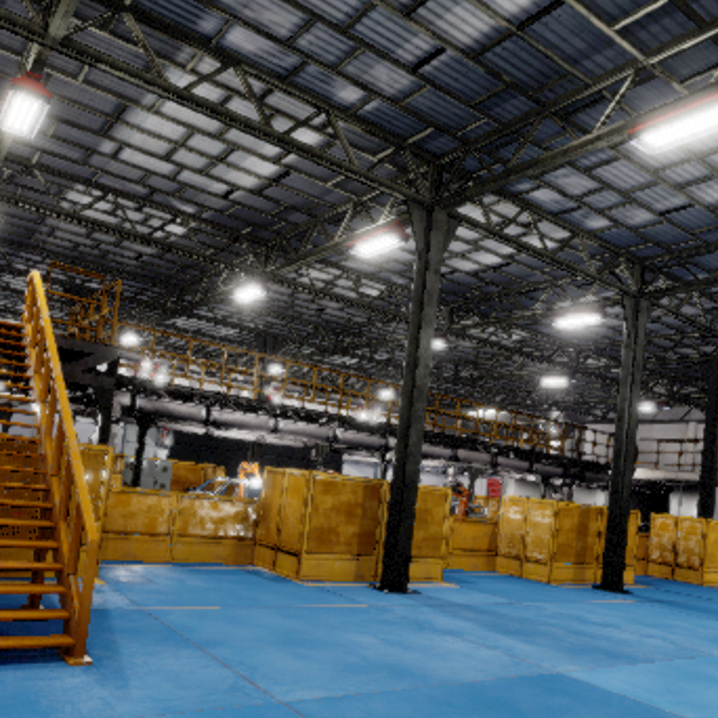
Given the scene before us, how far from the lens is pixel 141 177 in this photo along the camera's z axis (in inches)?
698

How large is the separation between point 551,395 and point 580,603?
29.6 m

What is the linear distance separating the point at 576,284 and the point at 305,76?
489 inches

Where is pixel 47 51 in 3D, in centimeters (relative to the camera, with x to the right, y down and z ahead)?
(-469, -451, 1078)

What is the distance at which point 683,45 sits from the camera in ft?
35.0

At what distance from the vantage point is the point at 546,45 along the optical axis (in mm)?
11257

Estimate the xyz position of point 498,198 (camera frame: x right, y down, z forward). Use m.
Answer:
(3.22, -3.58, 16.23)

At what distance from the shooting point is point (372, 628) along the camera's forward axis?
9.38m

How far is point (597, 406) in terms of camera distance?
45.5m

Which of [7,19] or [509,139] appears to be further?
[509,139]

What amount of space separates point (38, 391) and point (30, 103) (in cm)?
497

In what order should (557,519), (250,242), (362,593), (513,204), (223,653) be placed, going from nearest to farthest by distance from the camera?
(223,653)
(362,593)
(513,204)
(557,519)
(250,242)

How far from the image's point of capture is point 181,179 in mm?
17580

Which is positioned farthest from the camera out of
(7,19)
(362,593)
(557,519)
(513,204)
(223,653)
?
(557,519)

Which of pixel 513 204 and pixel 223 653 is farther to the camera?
pixel 513 204

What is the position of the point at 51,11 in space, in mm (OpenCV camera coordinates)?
(-4450, -4910, 10447)

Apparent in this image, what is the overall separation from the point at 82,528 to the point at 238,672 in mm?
2320

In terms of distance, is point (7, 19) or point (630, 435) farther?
point (630, 435)

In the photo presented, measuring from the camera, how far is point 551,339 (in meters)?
28.5

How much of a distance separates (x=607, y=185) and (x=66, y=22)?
35.6 ft

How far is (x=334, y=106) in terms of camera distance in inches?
533

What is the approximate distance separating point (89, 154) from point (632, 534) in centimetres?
1824

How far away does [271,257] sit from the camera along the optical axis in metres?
20.7
